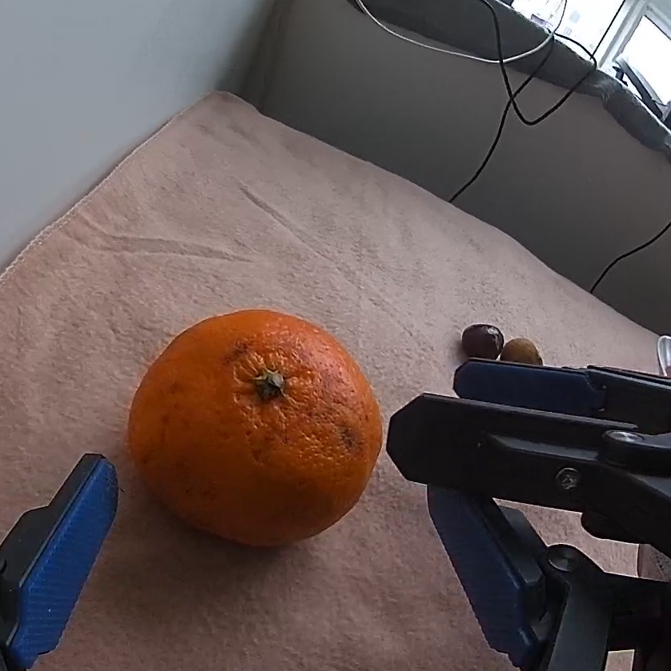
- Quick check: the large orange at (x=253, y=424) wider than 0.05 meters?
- yes
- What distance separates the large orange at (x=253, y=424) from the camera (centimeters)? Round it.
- approximately 12 centimeters
